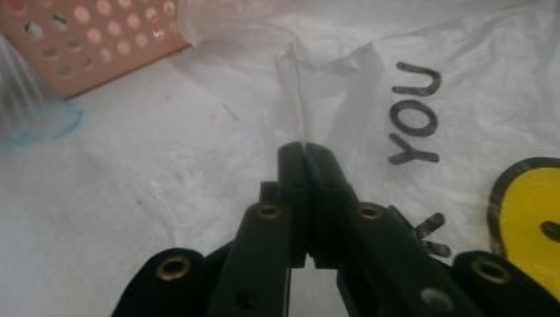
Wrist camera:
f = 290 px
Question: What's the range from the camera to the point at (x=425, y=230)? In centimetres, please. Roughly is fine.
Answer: It's 13 centimetres away.

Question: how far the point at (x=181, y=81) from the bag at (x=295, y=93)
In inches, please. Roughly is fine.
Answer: 4 inches

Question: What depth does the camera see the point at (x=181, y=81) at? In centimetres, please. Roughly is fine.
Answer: 23 centimetres, roughly.

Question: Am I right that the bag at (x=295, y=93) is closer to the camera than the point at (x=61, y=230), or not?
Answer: no

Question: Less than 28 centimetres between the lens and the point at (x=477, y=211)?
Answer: yes

